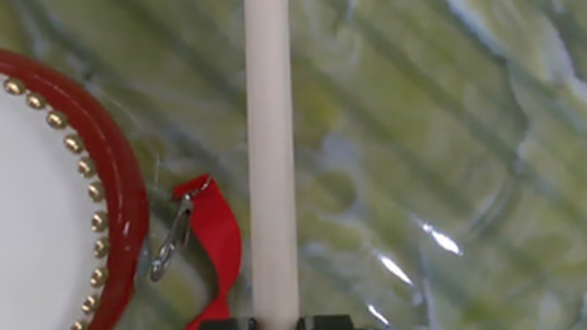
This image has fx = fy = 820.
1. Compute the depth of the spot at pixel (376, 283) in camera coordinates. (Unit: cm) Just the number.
48.2
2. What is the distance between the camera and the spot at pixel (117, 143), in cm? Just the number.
38.6
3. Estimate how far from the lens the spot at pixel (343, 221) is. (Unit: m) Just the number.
0.479
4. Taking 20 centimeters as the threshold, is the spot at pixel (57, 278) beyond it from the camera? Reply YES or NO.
YES.
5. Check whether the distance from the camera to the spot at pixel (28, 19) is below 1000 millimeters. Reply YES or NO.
YES.
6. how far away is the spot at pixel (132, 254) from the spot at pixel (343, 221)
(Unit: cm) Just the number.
13.4
